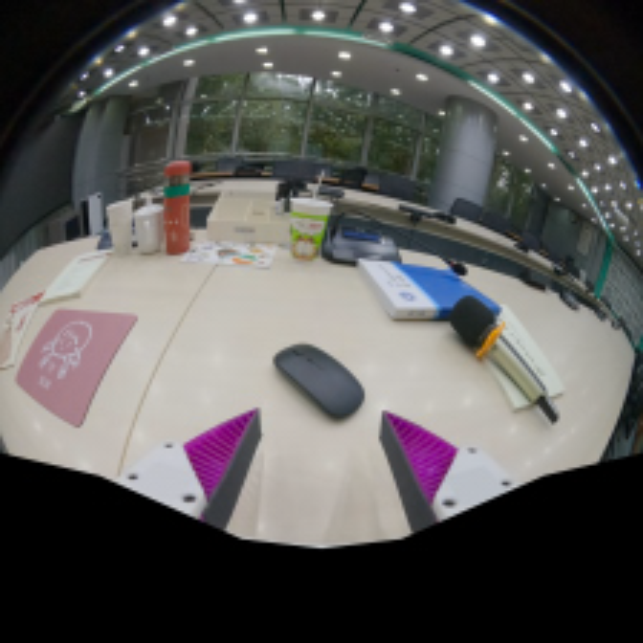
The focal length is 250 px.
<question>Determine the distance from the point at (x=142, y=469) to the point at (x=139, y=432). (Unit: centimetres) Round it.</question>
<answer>Around 16 cm</answer>
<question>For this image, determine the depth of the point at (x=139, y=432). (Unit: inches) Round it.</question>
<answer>Around 7 in</answer>
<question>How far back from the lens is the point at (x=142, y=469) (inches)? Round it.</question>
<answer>Around 3 in</answer>
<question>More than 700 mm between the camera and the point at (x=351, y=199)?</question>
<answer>Yep</answer>
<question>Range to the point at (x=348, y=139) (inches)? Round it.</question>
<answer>Around 161 in</answer>
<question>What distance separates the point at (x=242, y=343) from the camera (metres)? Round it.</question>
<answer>Around 0.31 m</answer>
